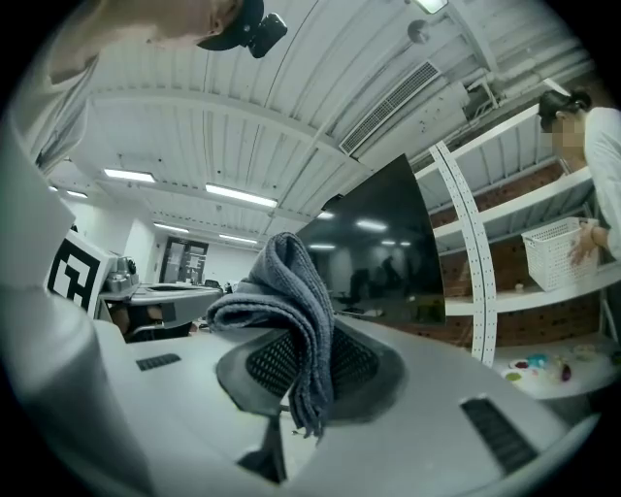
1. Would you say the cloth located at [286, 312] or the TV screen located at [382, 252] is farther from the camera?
TV screen
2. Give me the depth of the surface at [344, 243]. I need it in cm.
84
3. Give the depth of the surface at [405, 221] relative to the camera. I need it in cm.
53
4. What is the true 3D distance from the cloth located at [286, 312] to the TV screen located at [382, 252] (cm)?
63
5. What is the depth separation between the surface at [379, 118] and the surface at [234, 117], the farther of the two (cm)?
20
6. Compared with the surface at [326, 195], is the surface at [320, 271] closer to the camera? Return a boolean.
True
